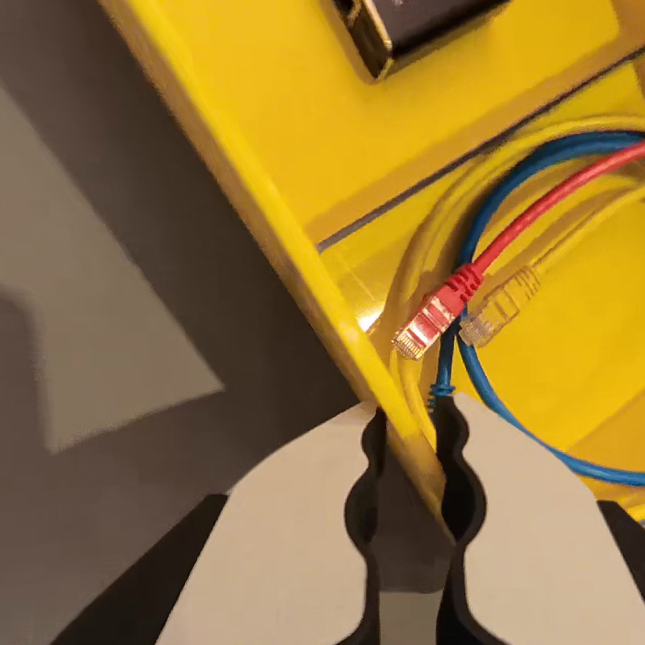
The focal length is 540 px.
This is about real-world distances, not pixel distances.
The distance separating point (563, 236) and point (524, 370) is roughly 57 mm.
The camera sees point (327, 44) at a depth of 212 mm.
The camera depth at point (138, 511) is 199 mm.
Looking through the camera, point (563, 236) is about 223 mm away.
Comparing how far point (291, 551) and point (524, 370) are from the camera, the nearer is point (291, 551).
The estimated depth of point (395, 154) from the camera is 214 mm.
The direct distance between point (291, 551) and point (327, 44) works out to 182 mm.
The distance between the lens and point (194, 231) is 209 mm.
